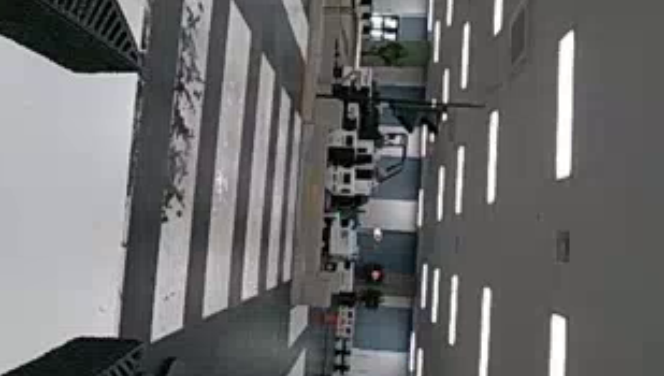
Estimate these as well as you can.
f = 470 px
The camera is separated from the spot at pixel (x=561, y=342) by 3.83 metres.
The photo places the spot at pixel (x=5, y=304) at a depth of 0.43 metres.
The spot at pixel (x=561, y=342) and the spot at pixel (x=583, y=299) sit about 0.53 metres from each other.
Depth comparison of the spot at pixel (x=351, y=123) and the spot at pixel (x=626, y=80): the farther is the spot at pixel (x=351, y=123).
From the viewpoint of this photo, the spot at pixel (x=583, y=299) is 3.51 metres away.
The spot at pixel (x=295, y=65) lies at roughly 5.87 metres from the camera.
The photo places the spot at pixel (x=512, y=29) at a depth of 5.94 metres.
